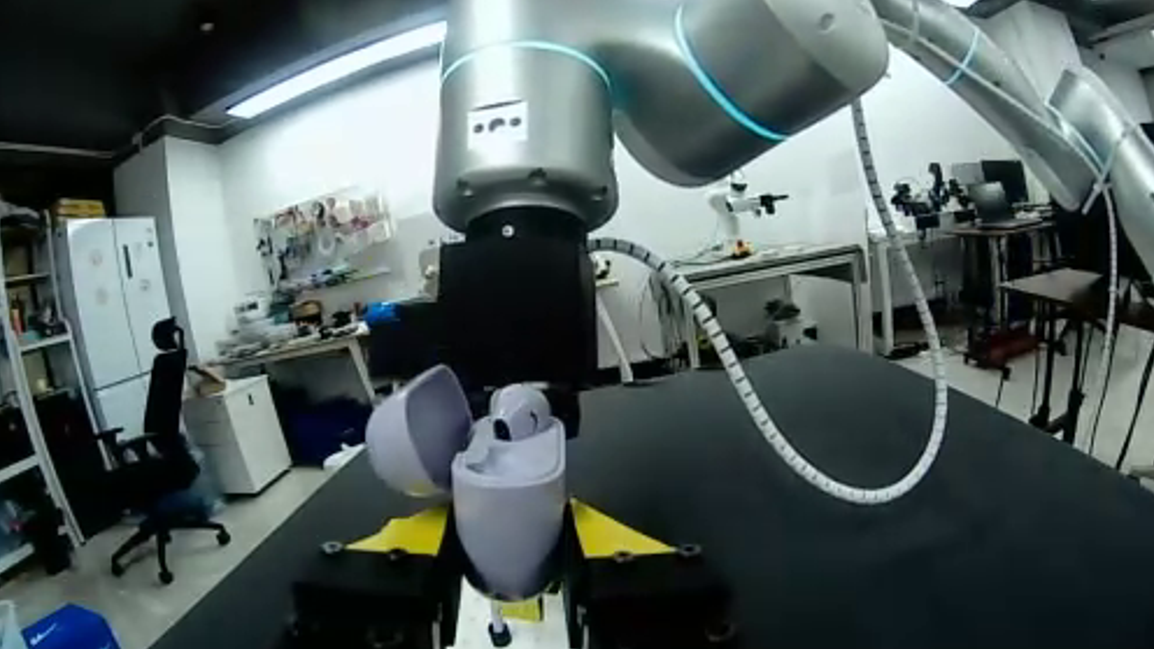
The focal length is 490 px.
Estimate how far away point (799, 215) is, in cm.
264.5
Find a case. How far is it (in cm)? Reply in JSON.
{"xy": [508, 515], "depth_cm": 9.8}
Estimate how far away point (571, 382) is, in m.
0.205
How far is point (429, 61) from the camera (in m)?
3.058
